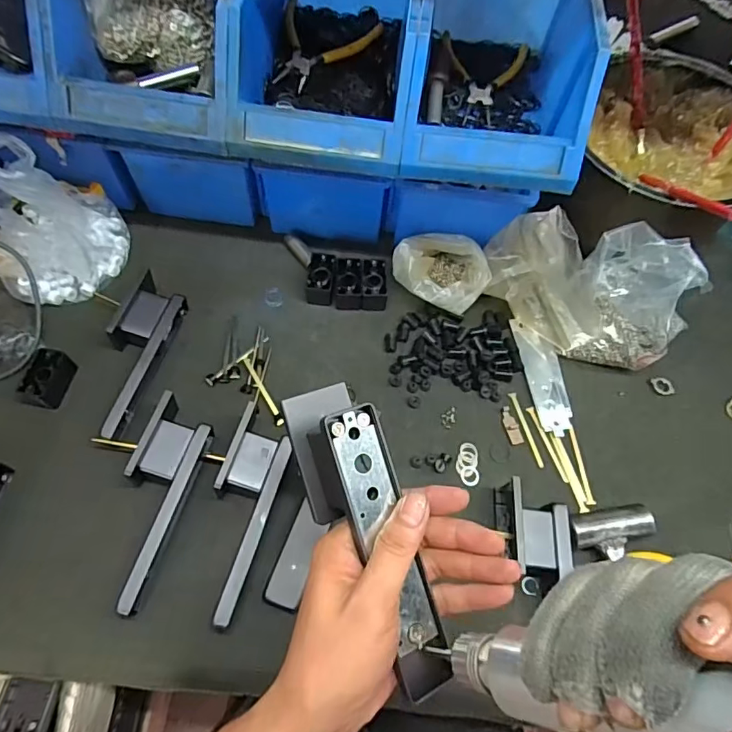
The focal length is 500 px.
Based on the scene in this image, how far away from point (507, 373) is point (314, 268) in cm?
24.7

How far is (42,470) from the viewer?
1.603 feet

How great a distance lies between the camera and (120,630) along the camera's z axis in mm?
427

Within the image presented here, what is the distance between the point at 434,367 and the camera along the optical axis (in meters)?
0.549

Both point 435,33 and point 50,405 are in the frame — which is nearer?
point 50,405

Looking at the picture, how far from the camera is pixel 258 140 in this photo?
1.435 feet

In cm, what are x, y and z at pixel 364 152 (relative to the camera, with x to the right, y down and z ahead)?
(-0.1, -18.6, 43.6)

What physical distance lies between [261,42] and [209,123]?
0.099 m

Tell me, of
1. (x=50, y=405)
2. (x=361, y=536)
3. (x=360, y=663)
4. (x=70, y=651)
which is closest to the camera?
(x=360, y=663)

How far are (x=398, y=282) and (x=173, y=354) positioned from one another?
0.859 feet

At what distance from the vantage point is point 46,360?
0.503 meters

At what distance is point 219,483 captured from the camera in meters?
0.445

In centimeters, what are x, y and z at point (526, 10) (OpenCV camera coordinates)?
(17.2, -38.1, 53.7)

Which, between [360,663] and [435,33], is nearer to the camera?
[360,663]

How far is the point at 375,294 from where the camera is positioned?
0.557 meters

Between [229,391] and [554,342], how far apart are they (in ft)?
1.184

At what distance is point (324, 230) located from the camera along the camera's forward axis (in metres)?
0.612

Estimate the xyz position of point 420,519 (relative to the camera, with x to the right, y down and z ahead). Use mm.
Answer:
(31, 87, 288)

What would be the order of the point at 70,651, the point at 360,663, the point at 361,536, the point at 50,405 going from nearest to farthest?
the point at 360,663
the point at 361,536
the point at 70,651
the point at 50,405

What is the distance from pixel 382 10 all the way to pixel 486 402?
1.462ft

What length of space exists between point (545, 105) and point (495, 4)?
138 millimetres

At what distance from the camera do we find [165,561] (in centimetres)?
44.9

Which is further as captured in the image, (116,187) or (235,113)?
(116,187)
